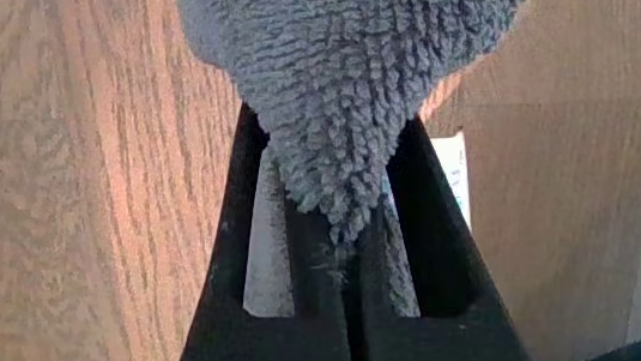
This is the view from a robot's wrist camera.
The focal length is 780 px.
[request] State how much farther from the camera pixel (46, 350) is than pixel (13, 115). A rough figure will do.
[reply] around 0.09 m
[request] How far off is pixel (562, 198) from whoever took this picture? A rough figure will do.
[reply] around 0.54 m
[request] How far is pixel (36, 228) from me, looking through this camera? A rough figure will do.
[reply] around 0.51 m
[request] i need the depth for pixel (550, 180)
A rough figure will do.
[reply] around 0.53 m
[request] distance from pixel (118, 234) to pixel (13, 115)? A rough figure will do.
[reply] around 0.11 m
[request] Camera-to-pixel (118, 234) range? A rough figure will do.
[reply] around 0.52 m
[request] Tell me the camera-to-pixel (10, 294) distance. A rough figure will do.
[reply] around 0.54 m
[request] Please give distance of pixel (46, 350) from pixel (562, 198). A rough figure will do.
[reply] around 0.38 m
